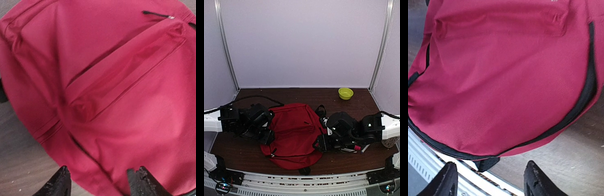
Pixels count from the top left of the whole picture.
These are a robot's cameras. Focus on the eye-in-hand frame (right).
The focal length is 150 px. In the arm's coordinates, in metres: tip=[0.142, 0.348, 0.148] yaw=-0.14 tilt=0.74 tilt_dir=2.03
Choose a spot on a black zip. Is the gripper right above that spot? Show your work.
Black zip: pixel (587, 92)
Spot straight below the gripper: (521, 145)
Offset right in the image ≈ 0.075 m
Offset up in the image ≈ 0.055 m
Image right, in the arm's axes = (cos(yaw), sin(yaw)) = (cos(-0.14), sin(-0.14)) = (0.990, -0.140)
Image up, in the arm's axes = (-sin(yaw), cos(yaw)) = (0.140, 0.990)
Move = offset right · image right + offset up · image up = 0.075 · (0.990, -0.140) + 0.055 · (0.140, 0.990) = (0.082, 0.044) m
New position = tip + move = (0.142, 0.348) + (0.082, 0.044) = (0.224, 0.392) m
Distance to move = √(0.082² + 0.044²) = 0.093 m
Lined up (within 0.02 m)? 0.093 ≥ 0.02, so no
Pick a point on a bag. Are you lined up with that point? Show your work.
Bag: pixel (512, 65)
Spot straight below the gripper: (521, 145)
Offset right in the image ≈ -0.011 m
Offset up in the image ≈ 0.096 m
Image right, in the arm's axes = (cos(yaw), sin(yaw)) = (cos(-0.14), sin(-0.14)) = (0.990, -0.140)
Image up, in the arm's axes = (-sin(yaw), cos(yaw)) = (0.140, 0.990)
Move = offset right · image right + offset up · image up = -0.011 · (0.990, -0.140) + 0.096 · (0.140, 0.990) = (0.003, 0.097) m
New position = tip + move = (0.142, 0.348) + (0.003, 0.097) = (0.145, 0.445) m
Distance to move = √(0.003² + 0.097²) = 0.097 m
Lined up (within 0.02 m)? 0.097 ≥ 0.02, so no
